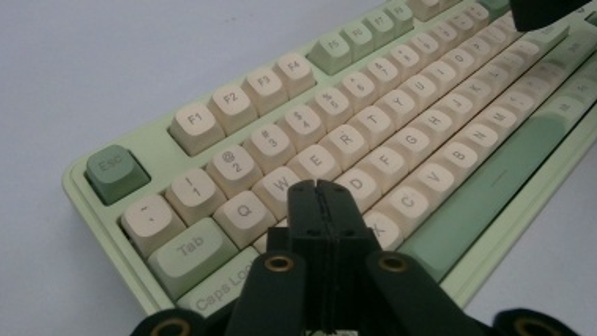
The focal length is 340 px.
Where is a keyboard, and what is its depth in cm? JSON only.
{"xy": [427, 106], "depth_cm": 17.4}
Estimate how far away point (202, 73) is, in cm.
22.1
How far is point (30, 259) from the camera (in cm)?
14.7
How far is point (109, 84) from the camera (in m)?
0.212
